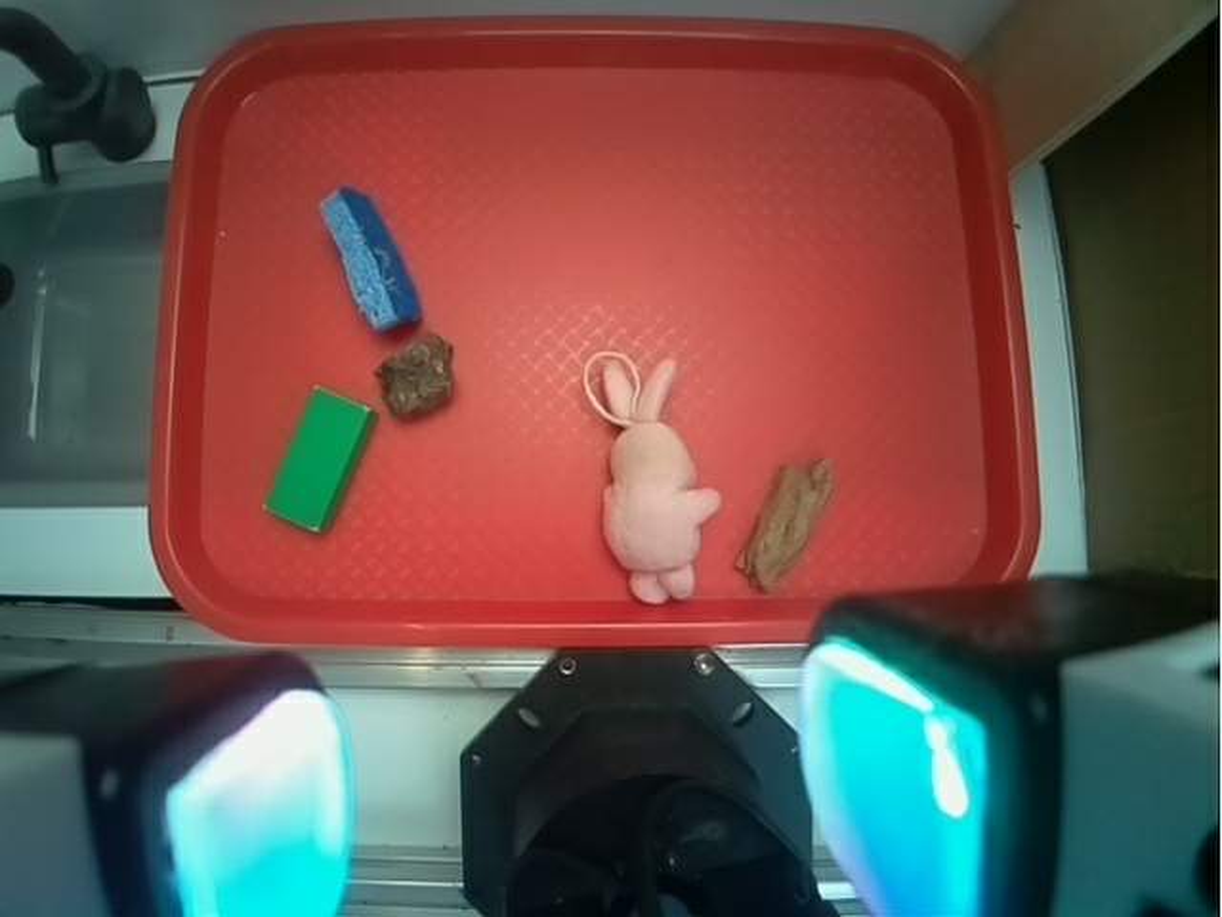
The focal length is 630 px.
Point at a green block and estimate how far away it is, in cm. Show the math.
Pixel: (319, 457)
Edges: (292, 524), (346, 398)
Size in the image = √((346 − 292)² + (524 − 398)²) = 137 px
Actual size ≈ 6.1 cm
Depth = focal length × actual size / size in the image = 630 × 6.1 / 137 = 28.1 cm
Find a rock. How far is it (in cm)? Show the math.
Pixel: (415, 375)
Edges: (382, 400), (452, 357)
Size in the image = √((452 − 382)² + (400 − 357)²) = 82 px
Actual size ≈ 3.6 cm
Depth = focal length × actual size / size in the image = 630 × 3.6 / 82 = 27.7 cm
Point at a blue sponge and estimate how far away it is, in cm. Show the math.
Pixel: (373, 258)
Edges: (338, 191), (399, 325)
Size in the image = √((399 − 338)² + (325 − 191)²) = 147 px
Actual size ≈ 6.4 cm
Depth = focal length × actual size / size in the image = 630 × 6.4 / 147 = 27.4 cm
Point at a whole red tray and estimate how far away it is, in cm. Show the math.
Pixel: (594, 230)
Edges: (161, 332), (1024, 332)
Size in the image = 1024 − 161 = 863 px
Actual size ≈ 40.6 cm
Depth = focal length × actual size / size in the image = 630 × 40.6 / 863 = 29.6 cm
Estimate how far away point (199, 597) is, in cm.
26.7
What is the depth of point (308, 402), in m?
0.280
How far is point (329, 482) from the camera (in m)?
0.277
